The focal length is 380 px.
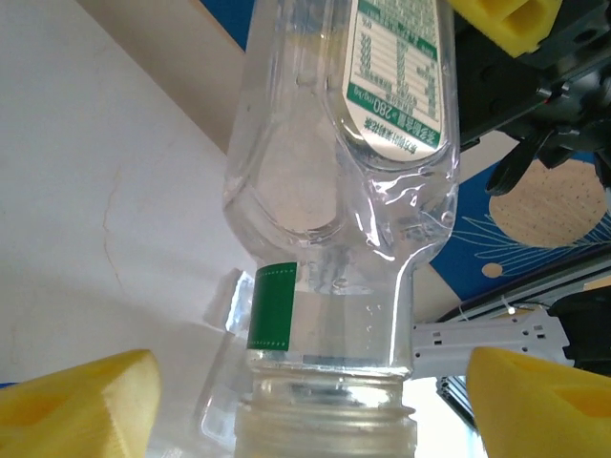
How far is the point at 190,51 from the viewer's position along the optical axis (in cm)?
63.1

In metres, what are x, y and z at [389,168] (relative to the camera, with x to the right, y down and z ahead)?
(0.022, -0.016, 0.098)

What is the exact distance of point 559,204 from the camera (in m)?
0.60

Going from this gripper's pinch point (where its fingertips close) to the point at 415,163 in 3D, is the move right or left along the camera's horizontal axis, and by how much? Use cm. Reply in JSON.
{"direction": "right", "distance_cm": 2.8}

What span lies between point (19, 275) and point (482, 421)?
0.40 meters

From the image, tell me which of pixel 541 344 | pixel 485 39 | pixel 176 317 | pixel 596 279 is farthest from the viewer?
pixel 596 279

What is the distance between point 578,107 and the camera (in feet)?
0.56

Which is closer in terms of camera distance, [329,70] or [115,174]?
[329,70]

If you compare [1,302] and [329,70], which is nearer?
[329,70]

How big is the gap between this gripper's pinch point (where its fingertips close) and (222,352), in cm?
39.7

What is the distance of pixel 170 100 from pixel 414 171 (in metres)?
0.61

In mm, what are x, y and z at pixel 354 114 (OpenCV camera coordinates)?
(12, -29, 95)

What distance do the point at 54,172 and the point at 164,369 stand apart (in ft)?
0.83

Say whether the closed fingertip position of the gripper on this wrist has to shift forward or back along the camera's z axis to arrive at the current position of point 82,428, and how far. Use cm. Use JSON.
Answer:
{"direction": "back", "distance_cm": 2.9}

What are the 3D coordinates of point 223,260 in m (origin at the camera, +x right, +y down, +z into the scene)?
(-0.117, 0.045, 0.535)

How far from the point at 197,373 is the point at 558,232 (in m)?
0.61

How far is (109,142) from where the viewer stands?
0.49 metres

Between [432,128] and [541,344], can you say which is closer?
[432,128]

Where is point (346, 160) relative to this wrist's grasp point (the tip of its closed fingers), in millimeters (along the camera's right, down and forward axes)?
(9, -52, 2)

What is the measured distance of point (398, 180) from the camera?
99 millimetres

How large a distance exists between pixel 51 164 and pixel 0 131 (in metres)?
0.06

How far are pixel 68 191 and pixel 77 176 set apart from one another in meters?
0.03

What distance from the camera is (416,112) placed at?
0.10m

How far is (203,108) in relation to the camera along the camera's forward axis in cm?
67.9

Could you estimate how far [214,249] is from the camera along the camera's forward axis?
531 mm

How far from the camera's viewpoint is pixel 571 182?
57.9 centimetres

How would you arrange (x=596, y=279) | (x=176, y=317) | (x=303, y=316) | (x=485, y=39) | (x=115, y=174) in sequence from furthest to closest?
(x=596, y=279) > (x=115, y=174) > (x=176, y=317) > (x=485, y=39) > (x=303, y=316)
